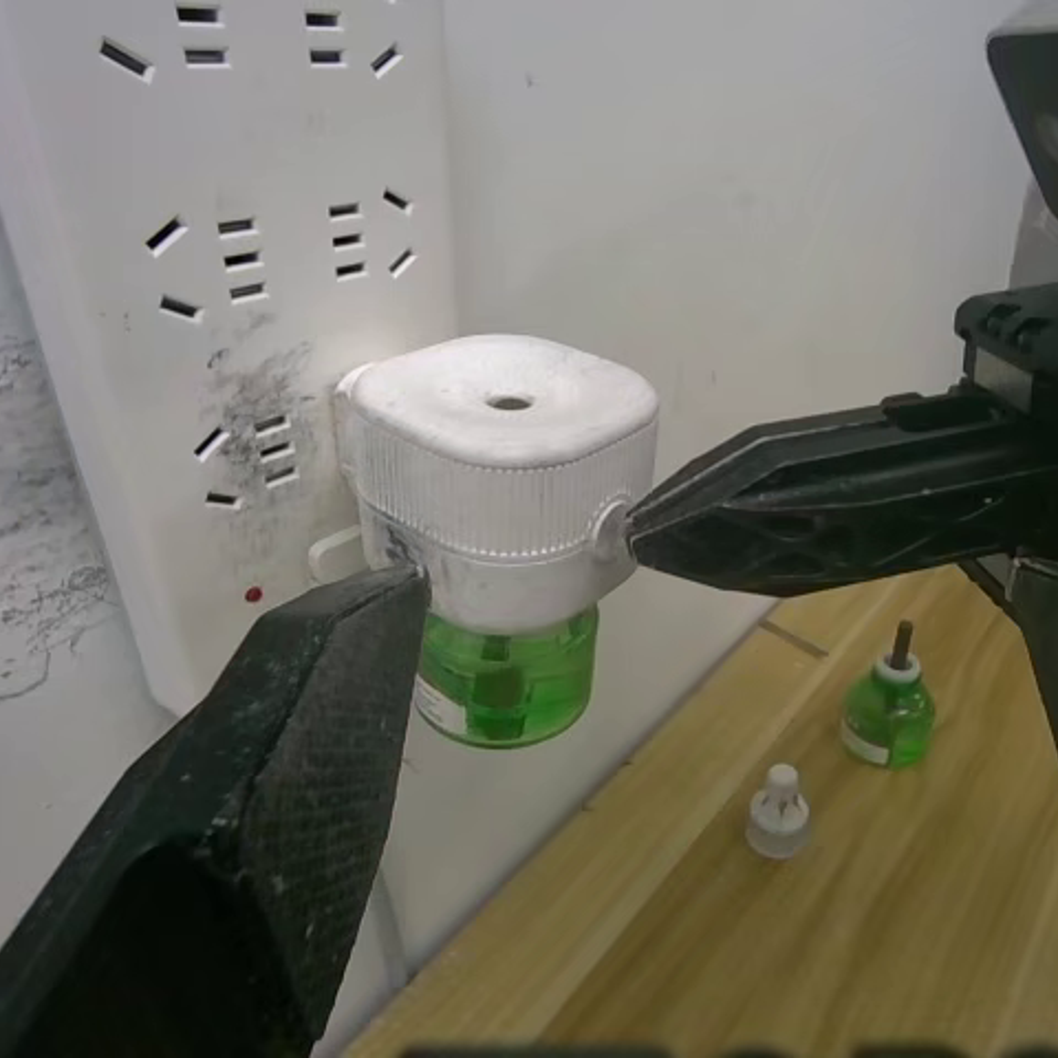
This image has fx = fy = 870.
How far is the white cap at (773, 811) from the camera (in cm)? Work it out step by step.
Actual size ≈ 2.5 cm
Opposite edges: (750, 811), (807, 811)
Apparent size = 807 - 750 = 57 px
Distance from the camera = focal length * actual size / apparent size = 870 * 2.5 / 57 = 38.2 cm
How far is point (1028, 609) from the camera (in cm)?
10.3
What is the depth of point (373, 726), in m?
0.083
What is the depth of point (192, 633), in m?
0.192
